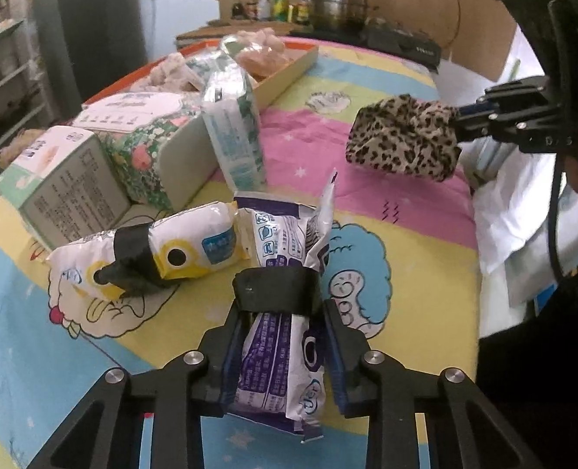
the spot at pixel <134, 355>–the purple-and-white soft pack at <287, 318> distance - 88 mm
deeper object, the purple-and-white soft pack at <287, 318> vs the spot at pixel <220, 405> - the purple-and-white soft pack at <287, 318>
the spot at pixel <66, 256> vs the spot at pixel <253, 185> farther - the spot at pixel <253, 185>
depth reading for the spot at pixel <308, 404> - 84 mm
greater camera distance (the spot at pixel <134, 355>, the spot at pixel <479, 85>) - the spot at pixel <479, 85>
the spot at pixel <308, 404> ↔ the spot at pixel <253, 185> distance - 131 mm
